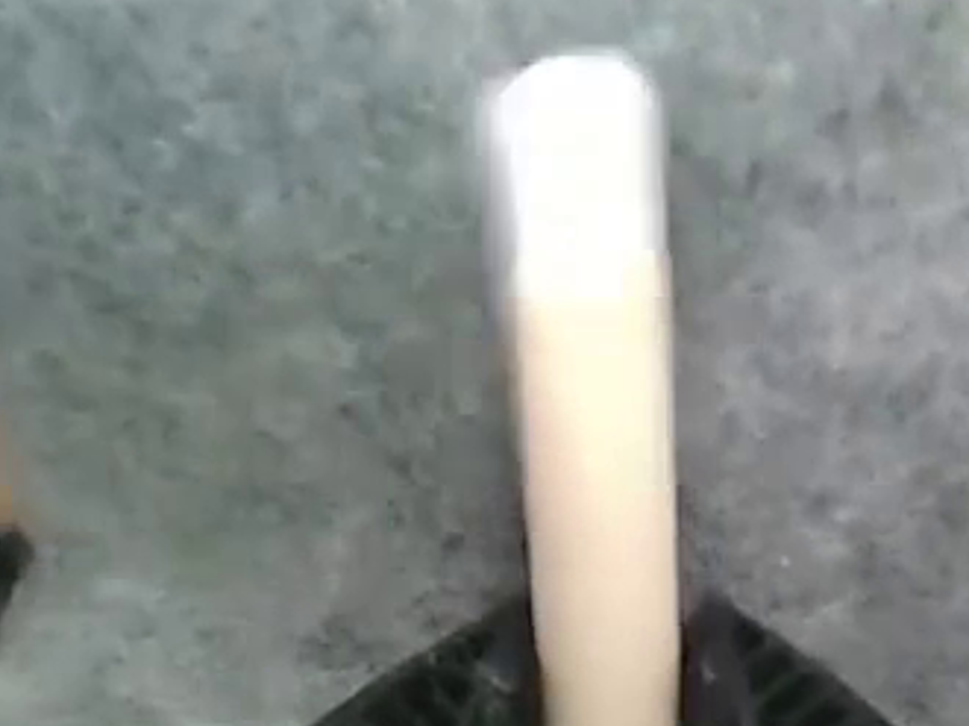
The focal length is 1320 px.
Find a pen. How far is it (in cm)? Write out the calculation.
Position in the image: (585, 439)
Edges: (532, 602), (679, 595)
Apparent span = √((679 − 532)² + (602 − 595)²) = 147 px
True span ≈ 1.4 cm
Depth = focal length × true span ÷ apparent span = 1320 × 1.4 ÷ 147 = 12.6 cm
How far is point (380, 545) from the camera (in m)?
0.151
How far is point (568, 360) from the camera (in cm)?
12.4
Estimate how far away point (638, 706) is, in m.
0.127
